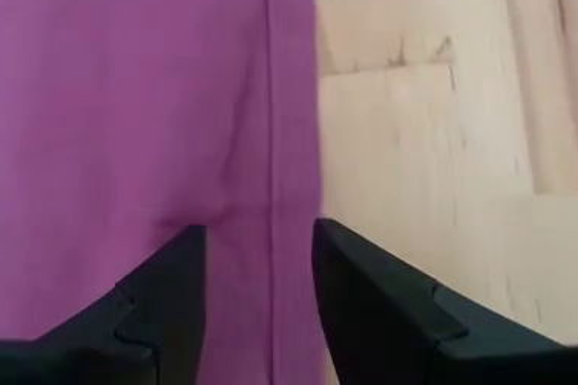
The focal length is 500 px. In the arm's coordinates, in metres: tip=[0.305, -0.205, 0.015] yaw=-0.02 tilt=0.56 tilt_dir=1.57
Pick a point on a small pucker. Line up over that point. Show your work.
Small pucker: at (210, 212)
Spot straight below the gripper: (257, 252)
Offset right in the picture ≈ -0.012 m
Offset up in the picture ≈ 0.011 m
Picture right, in the arm's axes = (cos(yaw), sin(yaw)) = (cos(-0.02), sin(-0.02)) = (1.000, -0.020)
Picture up, in the arm's axes = (-sin(yaw), cos(yaw)) = (0.020, 1.000)
Move = offset right · picture right + offset up · picture up = -0.012 · (1.000, -0.020) + 0.011 · (0.020, 1.000) = (-0.012, 0.011) m
Target = tip + move = (0.305, -0.205) + (-0.012, 0.011) = (0.293, -0.194) m
Distance to move = √((-0.012)² + 0.011²) = 0.016 m
Lined up before the move (within 0.02 m)? 0.016 < 0.02, so yes
